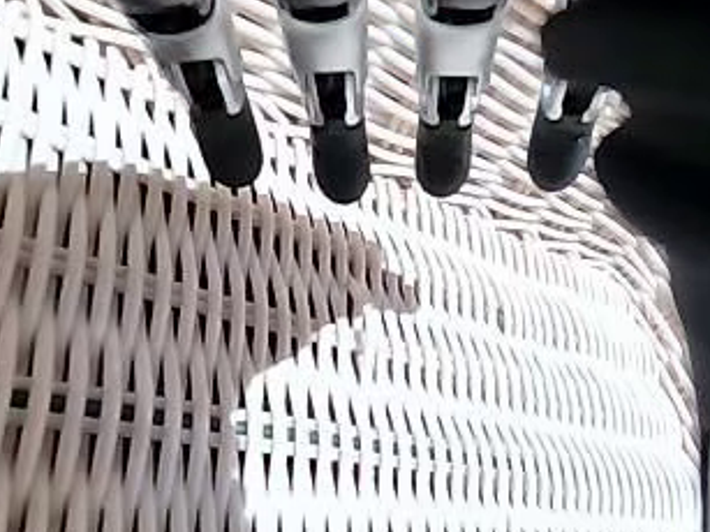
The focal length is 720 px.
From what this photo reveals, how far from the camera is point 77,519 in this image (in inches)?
4.29

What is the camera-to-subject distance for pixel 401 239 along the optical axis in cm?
20.1

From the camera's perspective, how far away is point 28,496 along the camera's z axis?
0.352 feet

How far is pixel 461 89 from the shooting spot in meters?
0.13

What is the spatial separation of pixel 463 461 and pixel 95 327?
0.09 metres

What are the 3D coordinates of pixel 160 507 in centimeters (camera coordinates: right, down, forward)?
(-3.3, 4.1, 11.8)

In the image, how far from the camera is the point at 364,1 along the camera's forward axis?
0.11m

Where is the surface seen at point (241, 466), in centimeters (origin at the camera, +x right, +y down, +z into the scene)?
(-2.1, 3.8, 13.2)

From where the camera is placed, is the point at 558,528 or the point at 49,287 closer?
the point at 49,287

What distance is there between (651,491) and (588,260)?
8.7 cm

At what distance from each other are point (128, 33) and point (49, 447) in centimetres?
10.2

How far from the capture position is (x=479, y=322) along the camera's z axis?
204 mm

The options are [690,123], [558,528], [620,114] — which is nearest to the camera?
[690,123]

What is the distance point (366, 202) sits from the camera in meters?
0.20

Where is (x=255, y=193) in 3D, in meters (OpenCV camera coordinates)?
(-0.023, -0.017, 0.176)

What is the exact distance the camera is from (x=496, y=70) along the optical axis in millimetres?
207

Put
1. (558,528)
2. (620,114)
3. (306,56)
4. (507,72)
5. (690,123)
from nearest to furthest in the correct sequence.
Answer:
(690,123) → (306,56) → (620,114) → (558,528) → (507,72)

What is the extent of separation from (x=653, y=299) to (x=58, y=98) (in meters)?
0.21

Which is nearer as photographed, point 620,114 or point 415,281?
point 620,114

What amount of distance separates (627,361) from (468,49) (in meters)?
0.16

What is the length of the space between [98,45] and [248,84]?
36 millimetres

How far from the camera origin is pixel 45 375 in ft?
0.39
